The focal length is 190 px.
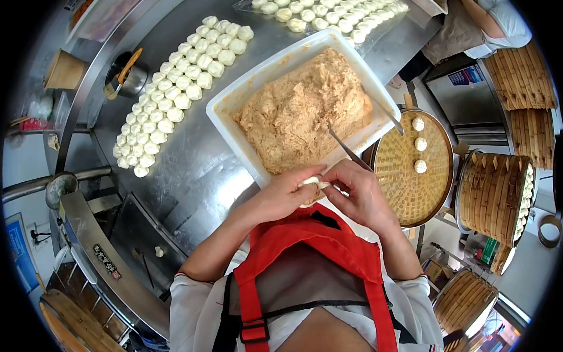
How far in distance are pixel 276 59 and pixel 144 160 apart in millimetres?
466

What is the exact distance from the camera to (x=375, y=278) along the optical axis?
0.206 m

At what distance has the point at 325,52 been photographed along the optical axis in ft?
1.171

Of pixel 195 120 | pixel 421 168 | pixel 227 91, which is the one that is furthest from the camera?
pixel 421 168

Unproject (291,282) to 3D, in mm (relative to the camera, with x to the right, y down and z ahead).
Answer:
(12, 143, 220)

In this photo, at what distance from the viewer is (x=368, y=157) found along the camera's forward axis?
0.616 m

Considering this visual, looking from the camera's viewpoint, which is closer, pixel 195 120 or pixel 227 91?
pixel 227 91

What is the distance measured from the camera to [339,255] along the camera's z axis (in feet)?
0.777

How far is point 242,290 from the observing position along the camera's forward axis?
21.0 cm

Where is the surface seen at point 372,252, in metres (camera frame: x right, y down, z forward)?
(0.144, 0.121, 0.252)

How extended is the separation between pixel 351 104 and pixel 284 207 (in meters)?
0.268

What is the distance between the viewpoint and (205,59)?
41.3 centimetres

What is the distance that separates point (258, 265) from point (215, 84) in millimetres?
483

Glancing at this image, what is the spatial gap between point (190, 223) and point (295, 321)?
1.486ft

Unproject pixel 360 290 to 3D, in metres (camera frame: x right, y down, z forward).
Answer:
(0.103, 0.151, 0.194)

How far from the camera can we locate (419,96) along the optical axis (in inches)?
46.33

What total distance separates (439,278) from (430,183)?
1.198 meters

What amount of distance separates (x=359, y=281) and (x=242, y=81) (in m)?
0.421

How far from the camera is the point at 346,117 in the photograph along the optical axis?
1.249 ft

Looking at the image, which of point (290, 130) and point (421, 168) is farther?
point (421, 168)

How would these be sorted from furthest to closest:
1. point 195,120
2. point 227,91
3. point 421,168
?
1. point 421,168
2. point 195,120
3. point 227,91

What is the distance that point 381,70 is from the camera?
1.436ft

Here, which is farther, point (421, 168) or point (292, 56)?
point (421, 168)
